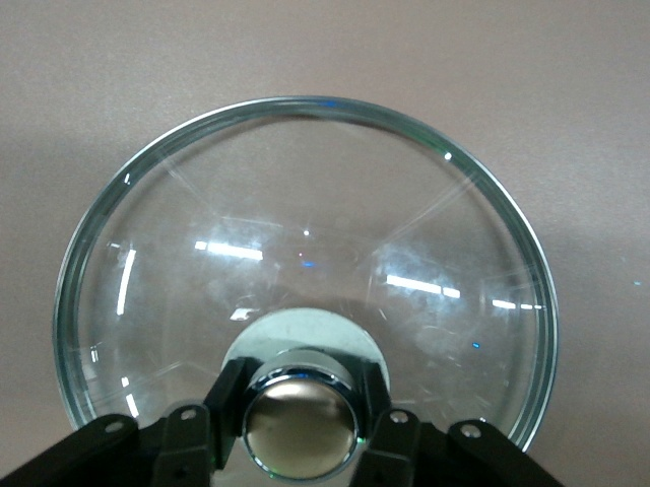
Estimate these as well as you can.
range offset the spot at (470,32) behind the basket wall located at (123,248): No basket wall in view
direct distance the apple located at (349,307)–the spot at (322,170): Not in view
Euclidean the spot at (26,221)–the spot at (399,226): 18.6 centimeters
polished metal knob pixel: (299,424)
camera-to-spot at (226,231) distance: 19.4 centimeters
